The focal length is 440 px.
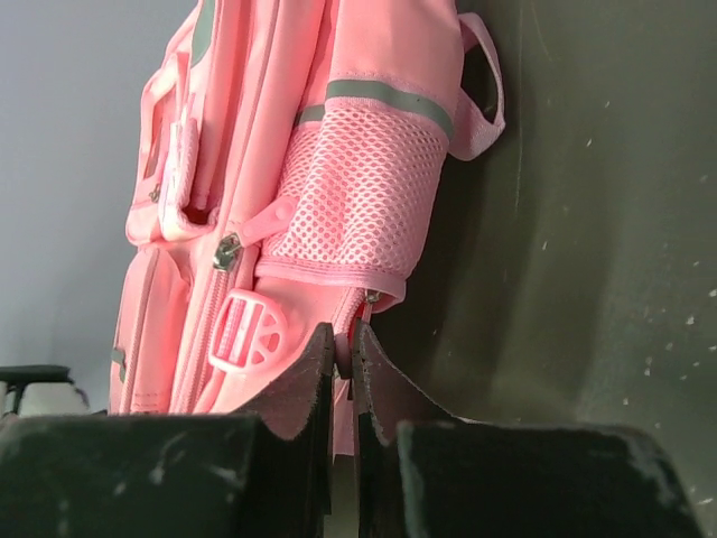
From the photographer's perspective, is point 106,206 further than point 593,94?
Yes

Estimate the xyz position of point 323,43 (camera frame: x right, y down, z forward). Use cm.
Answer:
(-1.7, -10.8, 20.5)

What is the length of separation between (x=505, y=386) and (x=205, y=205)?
18.0 cm

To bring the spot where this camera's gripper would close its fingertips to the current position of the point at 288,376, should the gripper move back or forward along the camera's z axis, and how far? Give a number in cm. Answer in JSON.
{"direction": "back", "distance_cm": 5.1}

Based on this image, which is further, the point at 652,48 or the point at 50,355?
the point at 50,355

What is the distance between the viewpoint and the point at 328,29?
0.204 metres

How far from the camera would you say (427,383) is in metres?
0.247

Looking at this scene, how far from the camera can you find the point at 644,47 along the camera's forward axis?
17.4 centimetres

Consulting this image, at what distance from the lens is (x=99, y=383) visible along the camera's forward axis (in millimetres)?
715

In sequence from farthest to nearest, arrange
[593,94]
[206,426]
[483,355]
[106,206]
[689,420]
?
[106,206]
[483,355]
[593,94]
[689,420]
[206,426]

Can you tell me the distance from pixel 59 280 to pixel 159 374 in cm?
52.0

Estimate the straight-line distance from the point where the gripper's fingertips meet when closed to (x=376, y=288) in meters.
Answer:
0.023

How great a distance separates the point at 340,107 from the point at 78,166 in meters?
0.610

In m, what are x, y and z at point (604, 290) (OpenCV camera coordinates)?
(0.100, 0.007, 0.177)

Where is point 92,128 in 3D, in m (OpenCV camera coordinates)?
(-0.385, -0.209, 0.629)

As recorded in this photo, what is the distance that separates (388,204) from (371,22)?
7.4cm

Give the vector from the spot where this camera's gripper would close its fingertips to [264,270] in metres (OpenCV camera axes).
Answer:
(-0.036, -0.021, 0.039)

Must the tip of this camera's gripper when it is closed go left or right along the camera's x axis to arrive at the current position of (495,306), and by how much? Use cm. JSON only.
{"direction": "right", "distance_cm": 7.1}

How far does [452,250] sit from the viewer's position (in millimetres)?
242

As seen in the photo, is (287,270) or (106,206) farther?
(106,206)

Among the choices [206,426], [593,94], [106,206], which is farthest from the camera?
[106,206]

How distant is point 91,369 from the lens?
0.703 metres

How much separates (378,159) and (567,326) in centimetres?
10.7

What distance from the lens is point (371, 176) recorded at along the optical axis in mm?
174

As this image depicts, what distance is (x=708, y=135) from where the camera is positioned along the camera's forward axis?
0.506 feet

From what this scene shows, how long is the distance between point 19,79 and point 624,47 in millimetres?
701

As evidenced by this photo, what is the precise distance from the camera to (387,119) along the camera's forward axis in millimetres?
175
